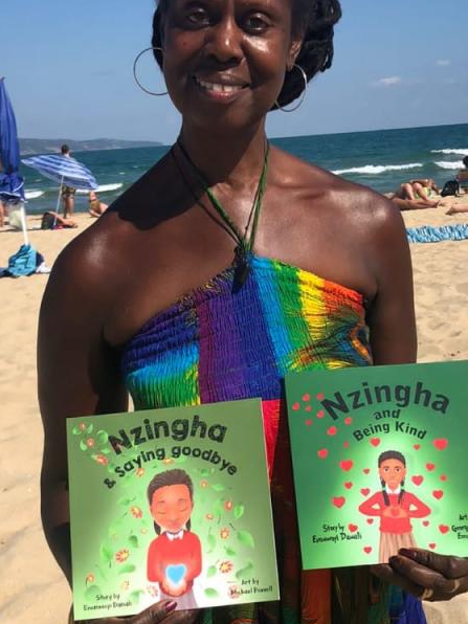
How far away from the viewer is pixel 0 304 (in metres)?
8.19

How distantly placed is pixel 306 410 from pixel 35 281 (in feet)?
28.5

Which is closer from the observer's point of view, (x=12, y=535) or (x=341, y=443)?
(x=341, y=443)

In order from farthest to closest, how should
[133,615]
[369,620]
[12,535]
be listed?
1. [12,535]
2. [369,620]
3. [133,615]

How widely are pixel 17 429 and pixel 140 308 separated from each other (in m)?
3.28

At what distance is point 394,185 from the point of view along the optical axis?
85.5 feet

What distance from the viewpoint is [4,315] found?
24.9 feet

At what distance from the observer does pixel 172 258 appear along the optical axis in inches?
51.9

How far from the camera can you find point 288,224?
1374 millimetres

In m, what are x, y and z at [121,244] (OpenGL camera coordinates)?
(-0.17, 0.10, -1.31)

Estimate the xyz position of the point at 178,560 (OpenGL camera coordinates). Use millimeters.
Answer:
(-76, -339, -1152)

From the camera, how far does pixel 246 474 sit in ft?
3.82

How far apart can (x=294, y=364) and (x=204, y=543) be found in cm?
30

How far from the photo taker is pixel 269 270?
4.30 feet

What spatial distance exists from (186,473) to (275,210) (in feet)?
1.49

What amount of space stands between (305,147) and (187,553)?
68.4 m

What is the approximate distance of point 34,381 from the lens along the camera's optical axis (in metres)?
5.22

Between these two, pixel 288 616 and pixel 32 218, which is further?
pixel 32 218

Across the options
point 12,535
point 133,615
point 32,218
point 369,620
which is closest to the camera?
point 133,615

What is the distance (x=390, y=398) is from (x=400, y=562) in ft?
0.75

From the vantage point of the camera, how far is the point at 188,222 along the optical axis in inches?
52.8

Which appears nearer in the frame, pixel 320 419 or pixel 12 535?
pixel 320 419

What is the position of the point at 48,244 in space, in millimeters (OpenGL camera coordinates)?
(-2794, 1000, -13203)
